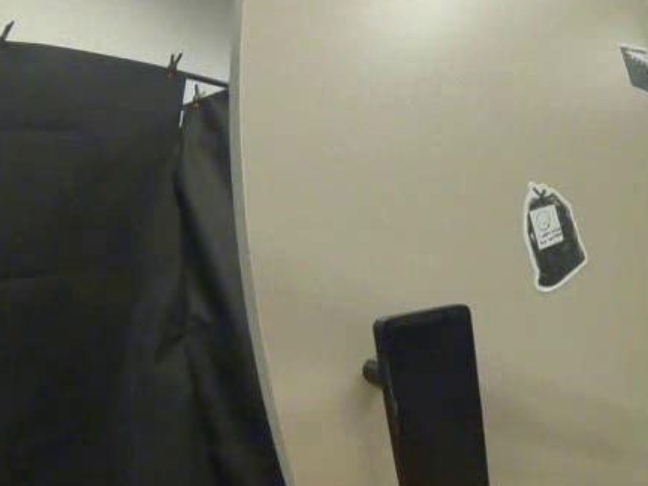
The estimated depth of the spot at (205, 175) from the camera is 55.5 in.
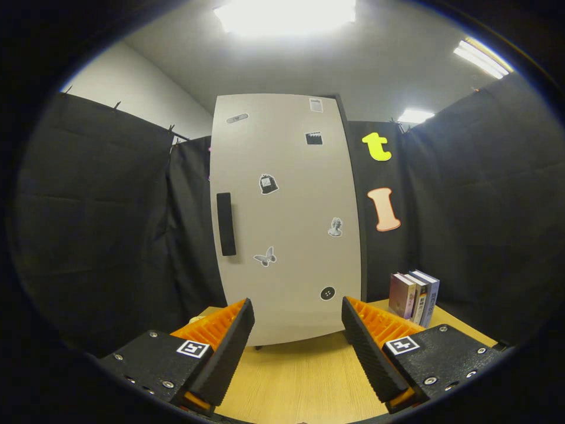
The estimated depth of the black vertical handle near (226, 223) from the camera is 14.3 in.
